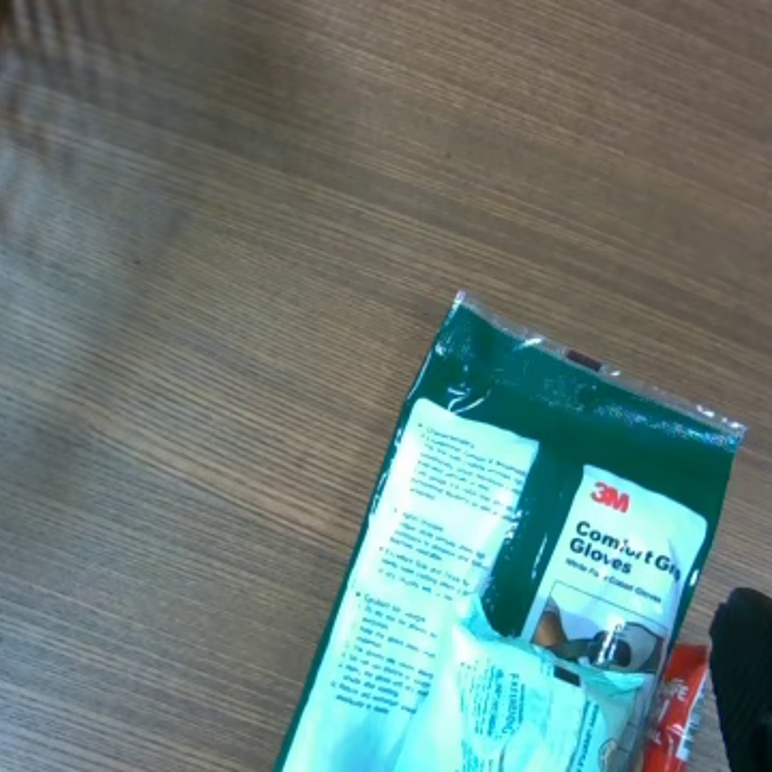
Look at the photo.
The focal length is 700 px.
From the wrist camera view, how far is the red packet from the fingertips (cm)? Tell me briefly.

Estimated at 21.4 centimeters.

